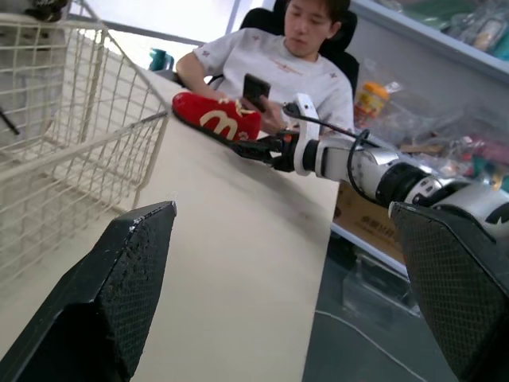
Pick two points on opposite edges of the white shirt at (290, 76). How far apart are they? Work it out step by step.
True span ≈ 57.8 cm
Opposite edges: (195, 50), (351, 93)
Span in pixels = sqrt((351 - 195)^2 + (93 - 50)^2) = 162 px
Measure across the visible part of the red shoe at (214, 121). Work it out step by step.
True span ≈ 6.0 cm
Opposite edges: (212, 136), (218, 101)
Span in pixels = sqrt((218 - 212)^2 + (136 - 101)^2) = 36 px
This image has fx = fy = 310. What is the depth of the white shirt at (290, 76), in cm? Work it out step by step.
Distance from the camera = focal length * true span / span in pixels = 310 * 57.8 / 162 = 110.6 cm
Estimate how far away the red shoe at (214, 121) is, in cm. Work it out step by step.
Distance from the camera = focal length * true span / span in pixels = 310 * 6.0 / 36 = 51.7 cm
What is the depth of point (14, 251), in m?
0.22
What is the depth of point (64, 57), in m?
0.22
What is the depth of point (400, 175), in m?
0.37
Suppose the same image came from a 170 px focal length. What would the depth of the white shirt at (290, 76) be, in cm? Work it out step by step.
Distance from the camera = focal length * true span / span in pixels = 170 * 57.8 / 162 = 60.7 cm
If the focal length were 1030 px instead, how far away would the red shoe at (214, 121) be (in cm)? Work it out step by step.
Distance from the camera = focal length * true span / span in pixels = 1030 * 6.0 / 36 = 171.7 cm
